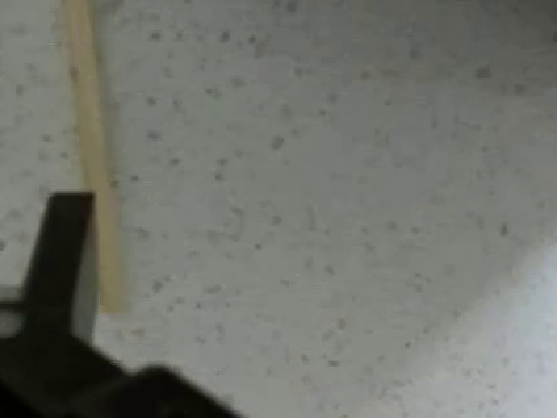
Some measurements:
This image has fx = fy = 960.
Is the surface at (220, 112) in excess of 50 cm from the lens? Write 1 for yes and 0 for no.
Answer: 0
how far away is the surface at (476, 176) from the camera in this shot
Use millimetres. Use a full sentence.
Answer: The estimated depth of the surface at (476, 176) from the camera is 298 mm.
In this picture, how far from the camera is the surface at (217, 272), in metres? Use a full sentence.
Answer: The surface at (217, 272) has a depth from the camera of 0.238 m.
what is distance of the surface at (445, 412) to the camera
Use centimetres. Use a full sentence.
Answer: The surface at (445, 412) has a depth from the camera of 30.9 cm.
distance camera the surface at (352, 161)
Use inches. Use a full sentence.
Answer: The surface at (352, 161) appears at a camera distance of 10.3 in.
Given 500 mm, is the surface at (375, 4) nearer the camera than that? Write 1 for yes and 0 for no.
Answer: 1
